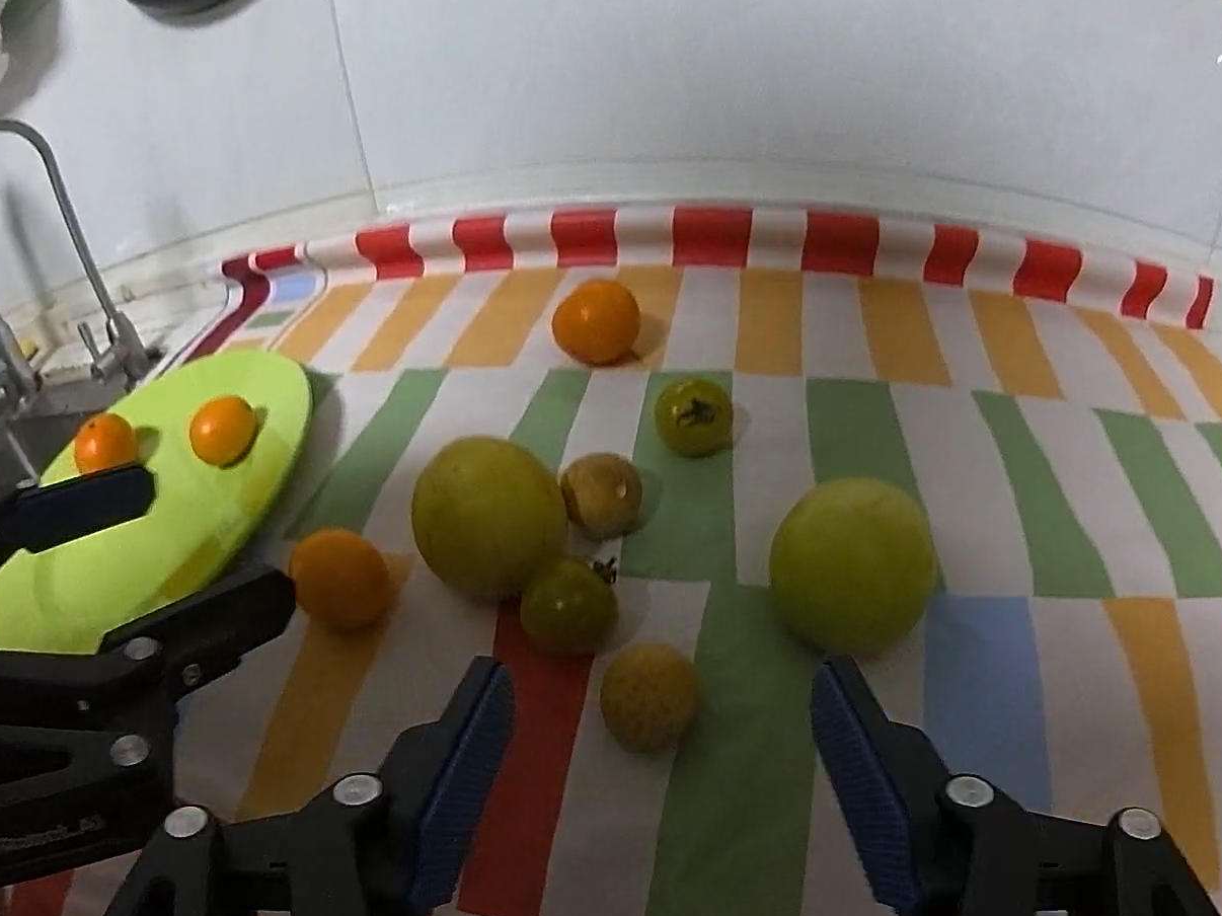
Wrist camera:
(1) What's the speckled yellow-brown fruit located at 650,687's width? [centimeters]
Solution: Approx. 2.5 cm.
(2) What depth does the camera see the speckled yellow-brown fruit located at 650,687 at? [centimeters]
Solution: Approx. 14.9 cm.
